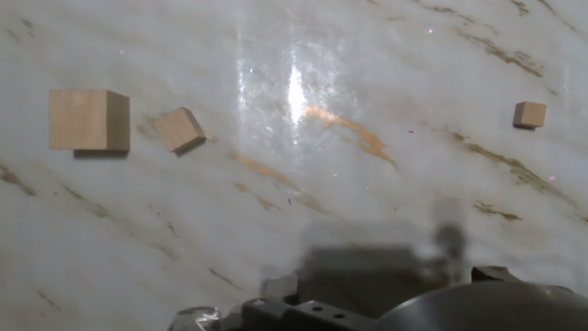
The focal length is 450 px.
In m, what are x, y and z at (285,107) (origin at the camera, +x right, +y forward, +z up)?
(-0.007, 0.427, 0.055)

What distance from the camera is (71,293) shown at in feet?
1.410

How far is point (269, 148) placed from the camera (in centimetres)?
42.7

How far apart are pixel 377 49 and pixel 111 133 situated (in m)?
0.248

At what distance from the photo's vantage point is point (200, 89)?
16.86 inches

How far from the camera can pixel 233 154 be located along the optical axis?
16.83 inches

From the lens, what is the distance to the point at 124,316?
42.9 centimetres

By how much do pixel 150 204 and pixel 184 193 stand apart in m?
0.033

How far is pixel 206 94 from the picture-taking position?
16.86 inches

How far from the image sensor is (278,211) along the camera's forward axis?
42.6 cm

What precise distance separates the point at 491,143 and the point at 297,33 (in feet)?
0.681

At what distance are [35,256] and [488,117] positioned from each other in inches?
17.41

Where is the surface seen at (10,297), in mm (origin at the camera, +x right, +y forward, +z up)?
(-266, 431, -123)

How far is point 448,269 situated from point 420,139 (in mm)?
124

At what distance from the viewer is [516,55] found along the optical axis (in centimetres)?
42.2

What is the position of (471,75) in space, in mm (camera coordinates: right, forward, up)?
(165, 423, 83)

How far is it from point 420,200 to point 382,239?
5.1cm

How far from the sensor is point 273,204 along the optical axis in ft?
1.400
